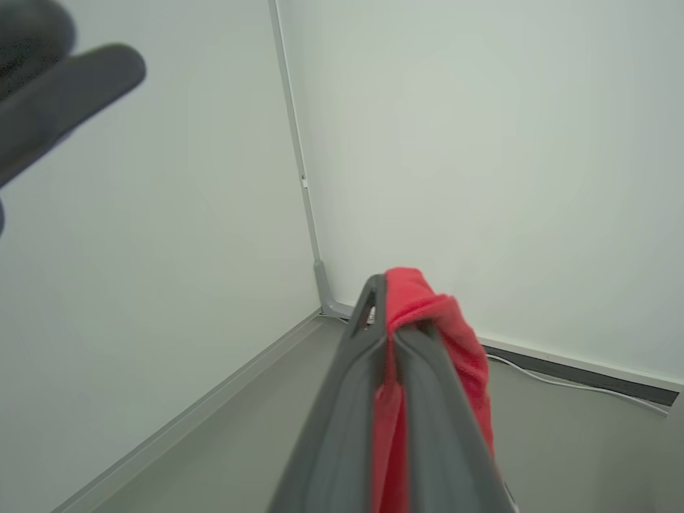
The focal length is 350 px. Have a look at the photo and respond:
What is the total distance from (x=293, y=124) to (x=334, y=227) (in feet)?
0.985

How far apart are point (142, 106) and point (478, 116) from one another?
0.641 metres

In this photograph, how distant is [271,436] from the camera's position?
0.808 metres

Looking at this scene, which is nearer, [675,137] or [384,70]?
[675,137]

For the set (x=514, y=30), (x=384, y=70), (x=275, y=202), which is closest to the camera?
(x=514, y=30)

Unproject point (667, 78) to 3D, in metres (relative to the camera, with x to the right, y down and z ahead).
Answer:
(0.511, -0.282, 0.489)

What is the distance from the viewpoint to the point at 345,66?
823mm

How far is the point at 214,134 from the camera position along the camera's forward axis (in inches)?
31.12

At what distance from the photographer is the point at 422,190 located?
0.834 meters

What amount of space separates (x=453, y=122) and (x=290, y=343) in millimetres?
753

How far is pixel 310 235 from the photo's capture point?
1072mm

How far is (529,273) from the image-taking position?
75.1 cm

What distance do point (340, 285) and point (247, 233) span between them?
1.182 ft

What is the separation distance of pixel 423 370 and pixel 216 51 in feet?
2.884

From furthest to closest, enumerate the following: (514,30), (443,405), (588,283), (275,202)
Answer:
(275,202)
(588,283)
(514,30)
(443,405)

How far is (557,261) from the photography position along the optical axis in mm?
705

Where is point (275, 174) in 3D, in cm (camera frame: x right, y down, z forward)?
(-16.8, -21.2, 93.8)

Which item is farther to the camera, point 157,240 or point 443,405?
point 157,240

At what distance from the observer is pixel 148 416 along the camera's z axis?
2.526 feet

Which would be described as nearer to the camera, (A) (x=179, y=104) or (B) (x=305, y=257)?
(A) (x=179, y=104)

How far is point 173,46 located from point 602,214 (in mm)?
881

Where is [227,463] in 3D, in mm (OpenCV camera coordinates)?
(-239, 436, 763)

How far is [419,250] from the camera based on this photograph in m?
0.904
